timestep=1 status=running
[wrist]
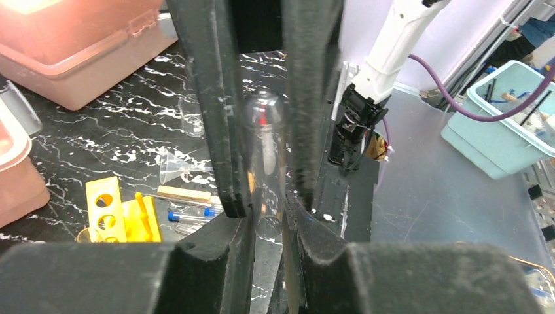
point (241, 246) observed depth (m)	0.08
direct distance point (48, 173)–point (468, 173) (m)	0.87
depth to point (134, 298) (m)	0.03
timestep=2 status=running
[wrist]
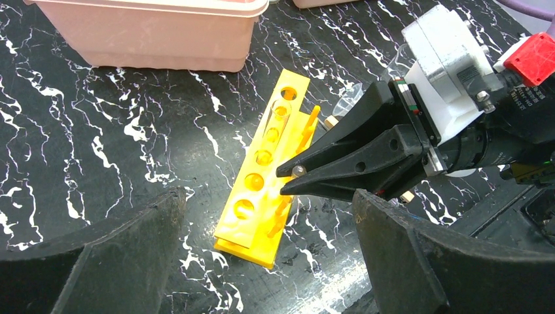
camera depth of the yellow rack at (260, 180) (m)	0.31
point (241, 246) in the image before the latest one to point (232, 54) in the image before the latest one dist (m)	0.05
